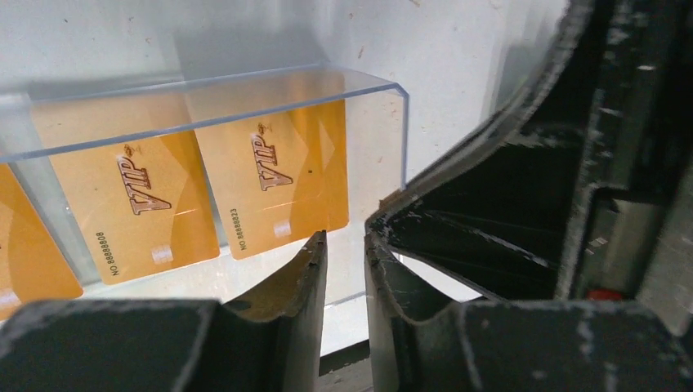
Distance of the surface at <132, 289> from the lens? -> 0.181 m, roughly.
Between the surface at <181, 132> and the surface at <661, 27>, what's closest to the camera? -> It's the surface at <661, 27>.
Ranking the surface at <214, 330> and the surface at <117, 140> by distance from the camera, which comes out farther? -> That's the surface at <117, 140>.
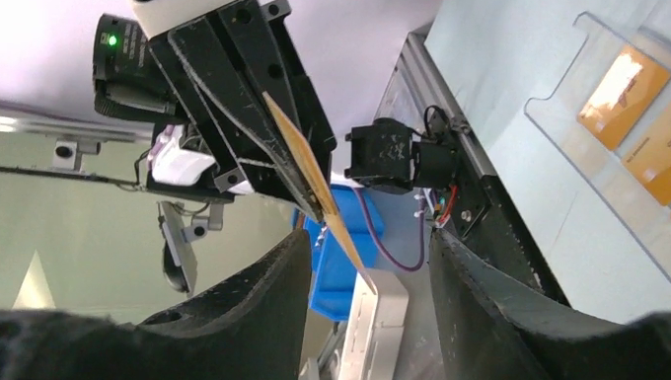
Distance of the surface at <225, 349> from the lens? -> 0.063 m, roughly.
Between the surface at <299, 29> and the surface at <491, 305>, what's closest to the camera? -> It's the surface at <491, 305>.
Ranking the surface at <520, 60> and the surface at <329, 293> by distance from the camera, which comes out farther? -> That's the surface at <329, 293>.
